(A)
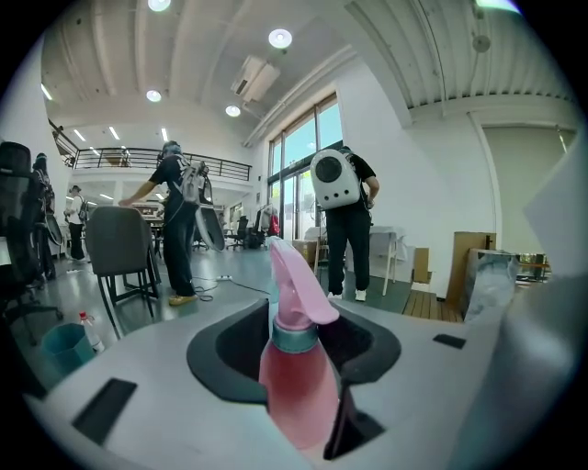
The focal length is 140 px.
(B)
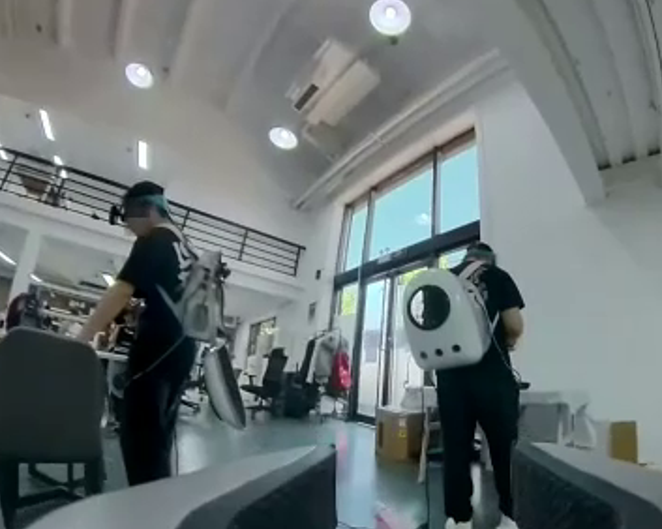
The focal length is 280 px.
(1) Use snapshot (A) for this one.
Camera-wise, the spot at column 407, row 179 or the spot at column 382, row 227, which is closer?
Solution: the spot at column 382, row 227
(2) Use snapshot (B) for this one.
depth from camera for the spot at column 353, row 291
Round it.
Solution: approx. 5.2 metres
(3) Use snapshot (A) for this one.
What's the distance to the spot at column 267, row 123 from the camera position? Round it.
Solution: approx. 4.3 metres
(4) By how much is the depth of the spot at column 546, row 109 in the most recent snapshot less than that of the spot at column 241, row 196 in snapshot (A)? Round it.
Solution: 4.8 metres
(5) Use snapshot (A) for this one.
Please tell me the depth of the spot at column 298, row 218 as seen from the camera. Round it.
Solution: approx. 4.0 metres
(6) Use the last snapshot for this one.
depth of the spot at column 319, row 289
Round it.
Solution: approx. 5.6 metres
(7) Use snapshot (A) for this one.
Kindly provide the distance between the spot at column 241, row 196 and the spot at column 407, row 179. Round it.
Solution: approx. 6.2 metres
